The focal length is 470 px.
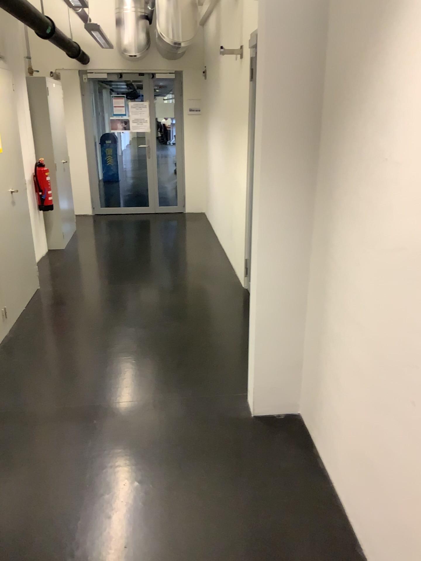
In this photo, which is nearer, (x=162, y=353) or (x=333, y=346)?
(x=333, y=346)

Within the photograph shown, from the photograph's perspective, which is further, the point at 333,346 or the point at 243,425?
the point at 243,425

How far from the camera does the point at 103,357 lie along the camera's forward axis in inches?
122

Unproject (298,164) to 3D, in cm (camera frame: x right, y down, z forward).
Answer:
(40, -49, 208)

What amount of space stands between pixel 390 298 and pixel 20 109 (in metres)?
3.41

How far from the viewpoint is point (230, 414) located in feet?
8.27

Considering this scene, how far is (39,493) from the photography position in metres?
2.01

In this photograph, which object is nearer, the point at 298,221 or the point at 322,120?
the point at 322,120

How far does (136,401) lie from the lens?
263 centimetres

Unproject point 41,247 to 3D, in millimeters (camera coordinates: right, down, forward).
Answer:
(-1718, -273, 4773)

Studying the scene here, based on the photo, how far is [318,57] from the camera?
6.39ft

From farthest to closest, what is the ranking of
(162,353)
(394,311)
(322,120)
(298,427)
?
(162,353), (298,427), (322,120), (394,311)

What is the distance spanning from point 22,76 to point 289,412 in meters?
3.41

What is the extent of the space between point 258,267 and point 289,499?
1029mm

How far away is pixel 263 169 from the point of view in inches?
82.8

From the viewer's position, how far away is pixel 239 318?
12.0ft

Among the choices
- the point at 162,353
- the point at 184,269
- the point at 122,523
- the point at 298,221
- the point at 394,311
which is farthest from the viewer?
the point at 184,269

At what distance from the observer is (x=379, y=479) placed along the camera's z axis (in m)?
1.59

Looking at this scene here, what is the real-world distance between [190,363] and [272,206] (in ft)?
4.36

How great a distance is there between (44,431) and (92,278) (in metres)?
2.33

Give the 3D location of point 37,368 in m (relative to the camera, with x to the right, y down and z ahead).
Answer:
(-1.09, 0.59, 2.95)

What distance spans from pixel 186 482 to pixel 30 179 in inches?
115

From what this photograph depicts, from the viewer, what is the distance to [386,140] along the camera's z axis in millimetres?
1456
